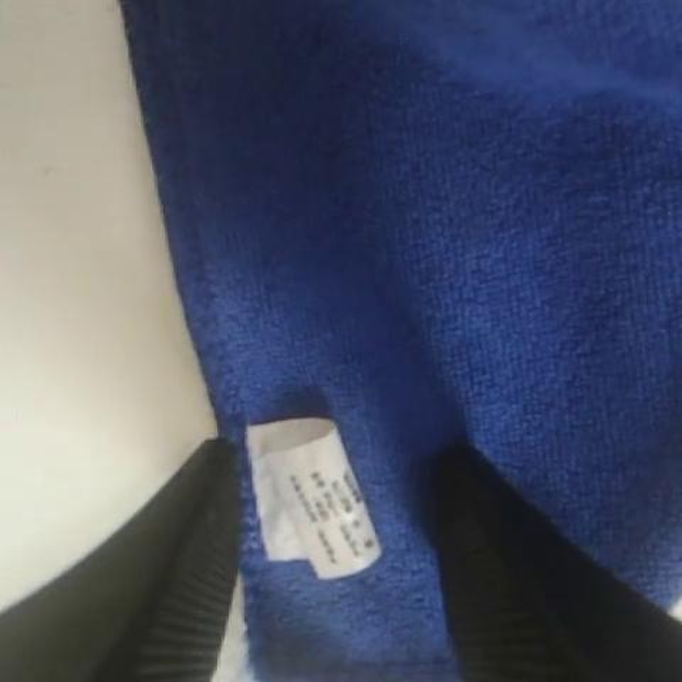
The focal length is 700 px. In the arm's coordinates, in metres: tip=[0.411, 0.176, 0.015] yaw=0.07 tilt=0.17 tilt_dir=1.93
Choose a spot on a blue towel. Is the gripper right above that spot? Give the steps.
Blue towel: at (490, 223)
Where the gripper would land: (336, 497)
Error right in the picture: about 0.023 m
Error up in the picture: about 0.046 m
Picture right, in the arm's axes = (cos(yaw), sin(yaw)) = (cos(0.07), sin(0.07)) = (0.998, 0.070)
Picture up, in the arm's axes = (-sin(yaw), cos(yaw)) = (-0.070, 0.998)
Move = error right * picture right + error up * picture up = 0.023 * (0.998, 0.070) + 0.046 * (-0.070, 0.998) = (0.020, 0.048) m
Goal = tip + move = (0.411, 0.176) + (0.020, 0.048) = (0.431, 0.224) m
Length of the move = sqrt(0.020^2 + 0.048^2) = 0.052 m
Lined up (within 0.02 m)? 0.052 >= 0.02, so no
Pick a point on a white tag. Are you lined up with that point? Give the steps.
White tag: at (314, 517)
Where the gripper would land: (336, 497)
Error right in the picture: about -0.003 m
Error up in the picture: about -0.003 m
Picture right, in the arm's axes = (cos(yaw), sin(yaw)) = (cos(0.07), sin(0.07)) = (0.998, 0.070)
Picture up, in the arm's axes = (-sin(yaw), cos(yaw)) = (-0.070, 0.998)
Move = error right * picture right + error up * picture up = -0.003 * (0.998, 0.070) + (-0.003) * (-0.070, 0.998) = (-0.003, -0.003) m
Goal = tip + move = (0.411, 0.176) + (-0.003, -0.003) = (0.408, 0.173) m
Length of the move = sqrt((-0.003)^2 + (-0.003)^2) = 0.004 m
Lined up (within 0.02 m)? 0.004 < 0.02, so yes
